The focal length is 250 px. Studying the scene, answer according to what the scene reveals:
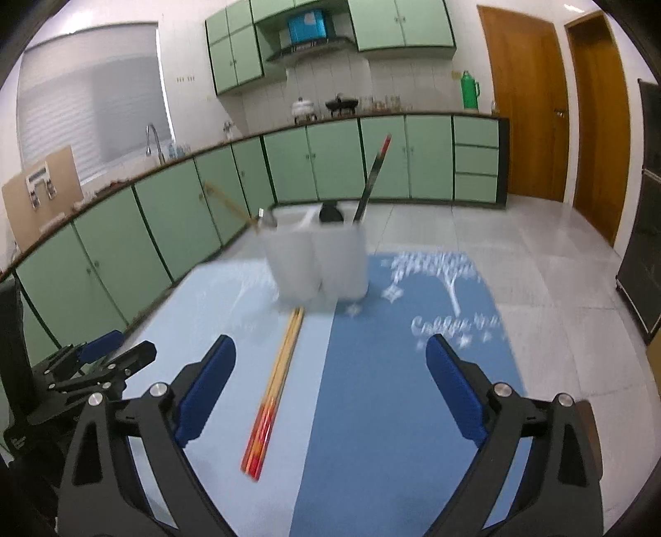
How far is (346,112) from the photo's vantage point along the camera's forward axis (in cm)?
198.7

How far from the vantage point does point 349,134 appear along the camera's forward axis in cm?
184.3

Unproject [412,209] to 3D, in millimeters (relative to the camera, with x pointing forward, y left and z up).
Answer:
(1922, -655, 486)

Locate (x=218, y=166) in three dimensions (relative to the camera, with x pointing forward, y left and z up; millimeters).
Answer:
(1653, 847, 773)

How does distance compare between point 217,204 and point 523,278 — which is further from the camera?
point 217,204

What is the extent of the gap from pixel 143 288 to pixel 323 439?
59.49 inches

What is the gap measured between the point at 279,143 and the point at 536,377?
243.7 cm

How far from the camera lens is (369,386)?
246 millimetres

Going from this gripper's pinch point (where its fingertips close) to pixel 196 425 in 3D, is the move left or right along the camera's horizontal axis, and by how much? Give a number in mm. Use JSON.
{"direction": "left", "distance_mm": 46}

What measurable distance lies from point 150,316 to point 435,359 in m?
1.647

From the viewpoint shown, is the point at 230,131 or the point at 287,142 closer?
the point at 287,142

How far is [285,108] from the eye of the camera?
7.684 ft

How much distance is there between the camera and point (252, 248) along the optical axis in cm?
176.7

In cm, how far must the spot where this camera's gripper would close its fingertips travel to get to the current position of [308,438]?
14.9

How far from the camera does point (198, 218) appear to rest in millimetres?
1546

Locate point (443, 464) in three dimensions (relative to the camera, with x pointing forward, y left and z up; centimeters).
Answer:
(15.7, -9.9, -17.2)

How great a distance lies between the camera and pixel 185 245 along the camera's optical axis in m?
1.482

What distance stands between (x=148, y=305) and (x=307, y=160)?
1.723m

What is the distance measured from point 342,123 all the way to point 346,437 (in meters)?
2.090

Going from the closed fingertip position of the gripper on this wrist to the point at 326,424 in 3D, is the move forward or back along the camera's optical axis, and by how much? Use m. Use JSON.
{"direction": "forward", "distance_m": 0.086}

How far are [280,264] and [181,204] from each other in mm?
1441

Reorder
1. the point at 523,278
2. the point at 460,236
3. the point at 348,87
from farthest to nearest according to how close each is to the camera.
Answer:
1. the point at 348,87
2. the point at 460,236
3. the point at 523,278

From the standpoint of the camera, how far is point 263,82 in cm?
205.7

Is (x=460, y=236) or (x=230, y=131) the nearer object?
(x=460, y=236)

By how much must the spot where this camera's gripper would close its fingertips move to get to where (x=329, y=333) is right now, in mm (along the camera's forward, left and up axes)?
(191, 4, -45)

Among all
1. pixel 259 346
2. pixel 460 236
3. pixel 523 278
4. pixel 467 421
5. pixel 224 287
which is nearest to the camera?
pixel 467 421

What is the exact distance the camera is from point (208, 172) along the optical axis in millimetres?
1562
